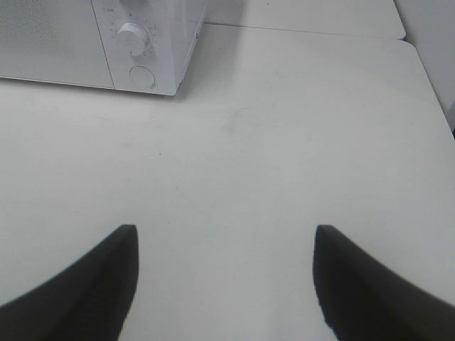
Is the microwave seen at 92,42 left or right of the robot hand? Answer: left
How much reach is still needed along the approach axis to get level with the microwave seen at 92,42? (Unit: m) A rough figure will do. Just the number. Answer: 0.40
